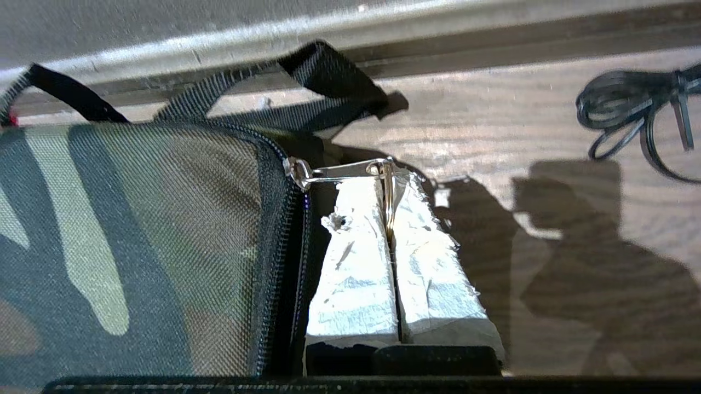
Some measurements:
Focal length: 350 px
depth at the surface at (677,348): 21.8 cm
farther item, the bag located at (137,245) vs the surface at (541,270): the surface at (541,270)
sensor-to-surface at (437,146) distance: 26.8 cm
closer: the surface at (329,135) or the surface at (136,190): the surface at (136,190)
the surface at (136,190) → the bag located at (137,245) length: 1.9 cm
